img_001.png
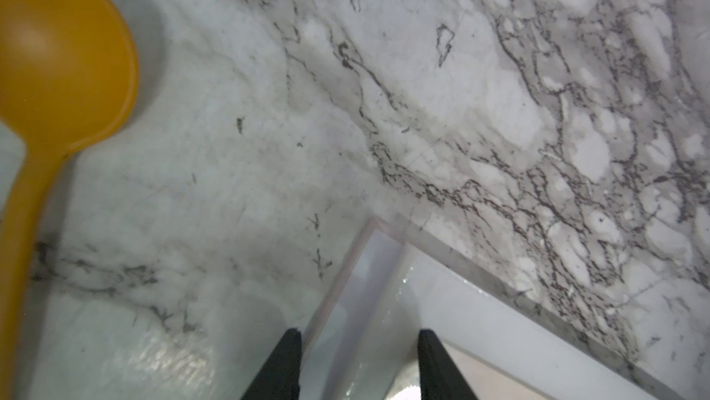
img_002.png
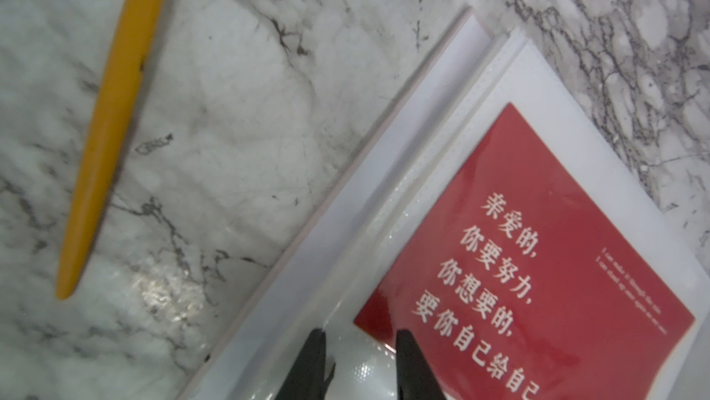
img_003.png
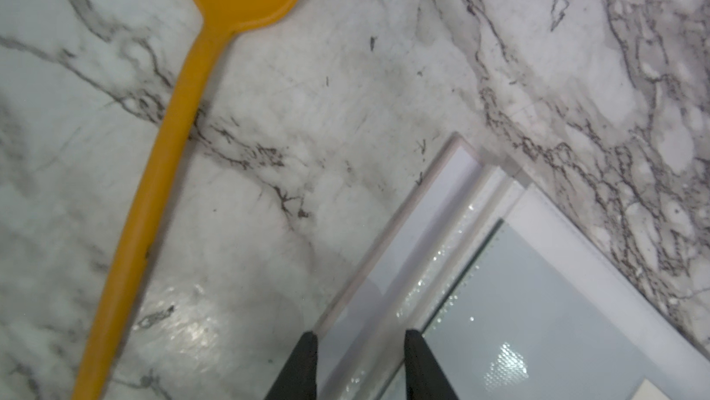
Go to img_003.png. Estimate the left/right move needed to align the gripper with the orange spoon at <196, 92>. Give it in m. Around 0.046 meters to the left.
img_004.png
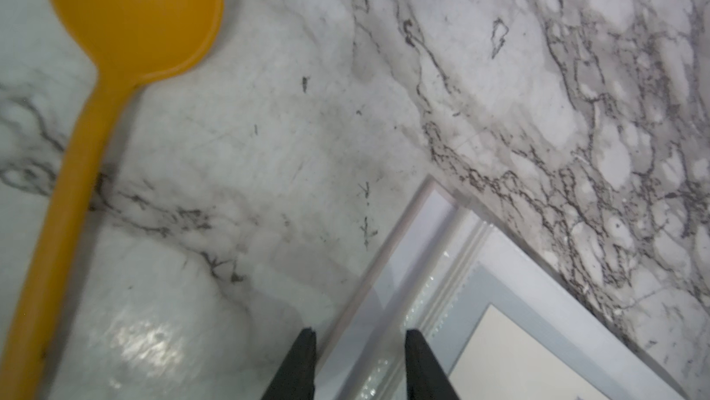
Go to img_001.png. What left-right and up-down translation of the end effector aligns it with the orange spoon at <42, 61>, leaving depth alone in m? 0.079 meters to the left and 0.080 meters up in the gripper's frame.
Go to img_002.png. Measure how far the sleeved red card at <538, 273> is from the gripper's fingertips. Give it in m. 0.074 meters.
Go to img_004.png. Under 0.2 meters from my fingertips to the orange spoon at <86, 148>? Yes
